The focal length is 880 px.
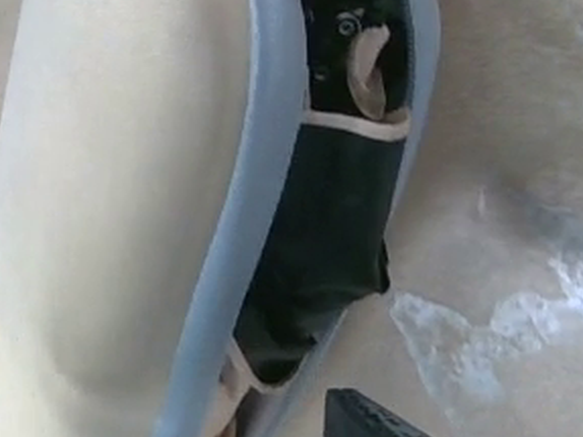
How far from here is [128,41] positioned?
5.10 inches

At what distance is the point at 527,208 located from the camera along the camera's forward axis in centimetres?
18.6

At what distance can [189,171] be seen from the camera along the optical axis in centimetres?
13.4

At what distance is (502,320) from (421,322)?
18mm

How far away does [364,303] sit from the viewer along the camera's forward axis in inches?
8.33

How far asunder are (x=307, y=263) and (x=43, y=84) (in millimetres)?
57

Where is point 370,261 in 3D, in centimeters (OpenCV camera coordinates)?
(1.4, 0.7, 16.3)

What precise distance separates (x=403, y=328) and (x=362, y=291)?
0.046m

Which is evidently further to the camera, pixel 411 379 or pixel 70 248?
pixel 411 379

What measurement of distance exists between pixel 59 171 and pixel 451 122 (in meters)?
0.084

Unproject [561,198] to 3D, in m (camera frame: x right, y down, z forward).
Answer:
(0.052, -0.004, 0.182)

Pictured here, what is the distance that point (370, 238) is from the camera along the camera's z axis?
16.1 centimetres

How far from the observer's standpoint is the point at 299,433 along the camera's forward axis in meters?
0.234

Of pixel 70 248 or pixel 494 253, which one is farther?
pixel 494 253

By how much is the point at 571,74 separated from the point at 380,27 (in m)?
0.042

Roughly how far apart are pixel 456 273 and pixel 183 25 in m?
0.097

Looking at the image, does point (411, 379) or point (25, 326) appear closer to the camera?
point (25, 326)

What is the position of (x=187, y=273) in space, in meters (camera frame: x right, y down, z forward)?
(-0.017, 0.009, 0.145)

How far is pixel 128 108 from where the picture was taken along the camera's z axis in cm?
13.3

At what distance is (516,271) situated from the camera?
19.2 cm

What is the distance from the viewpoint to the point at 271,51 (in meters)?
0.130
